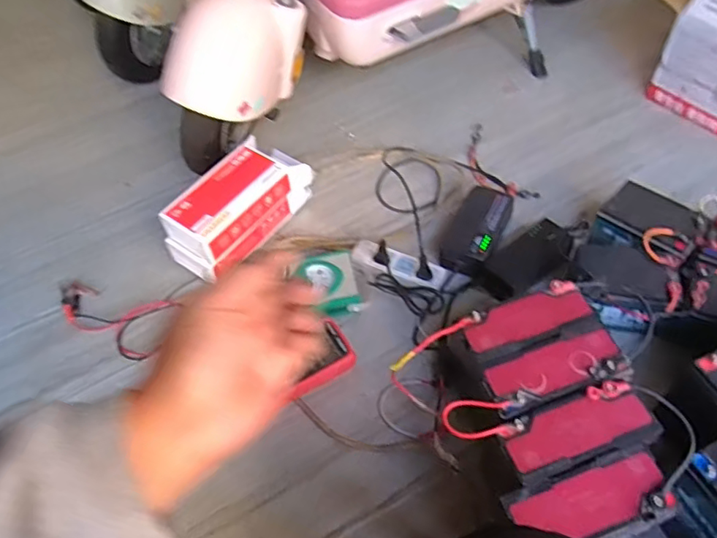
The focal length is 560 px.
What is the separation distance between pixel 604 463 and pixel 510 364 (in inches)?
5.94

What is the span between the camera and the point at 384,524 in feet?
2.562

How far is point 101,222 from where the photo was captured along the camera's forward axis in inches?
44.53

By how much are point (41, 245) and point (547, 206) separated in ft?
3.221

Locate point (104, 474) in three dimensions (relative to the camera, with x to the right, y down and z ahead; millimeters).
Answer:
(-119, 96, 264)

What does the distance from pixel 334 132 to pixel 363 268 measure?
40.7 cm

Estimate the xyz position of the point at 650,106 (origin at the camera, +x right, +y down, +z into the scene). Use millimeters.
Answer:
(642, -357, 1240)

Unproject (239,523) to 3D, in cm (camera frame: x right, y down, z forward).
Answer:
(-16.2, 34.7, 77.0)

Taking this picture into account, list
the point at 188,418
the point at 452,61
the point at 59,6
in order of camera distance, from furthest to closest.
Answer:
the point at 59,6 → the point at 452,61 → the point at 188,418

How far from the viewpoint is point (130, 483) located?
27.1 cm

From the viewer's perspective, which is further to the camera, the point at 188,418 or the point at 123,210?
the point at 123,210

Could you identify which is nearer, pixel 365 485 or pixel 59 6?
pixel 365 485

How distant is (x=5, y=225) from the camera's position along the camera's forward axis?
113.2cm

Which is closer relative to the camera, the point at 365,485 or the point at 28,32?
the point at 365,485

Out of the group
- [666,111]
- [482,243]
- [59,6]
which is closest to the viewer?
[482,243]

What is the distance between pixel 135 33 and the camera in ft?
4.116

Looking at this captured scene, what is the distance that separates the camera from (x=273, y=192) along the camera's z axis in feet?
3.319

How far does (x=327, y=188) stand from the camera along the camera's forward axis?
45.24 inches

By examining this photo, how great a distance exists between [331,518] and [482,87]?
40.59 inches

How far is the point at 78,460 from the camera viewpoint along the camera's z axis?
0.260 metres

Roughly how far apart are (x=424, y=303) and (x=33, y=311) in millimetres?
692

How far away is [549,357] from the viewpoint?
0.711m

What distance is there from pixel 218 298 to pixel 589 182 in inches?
38.53
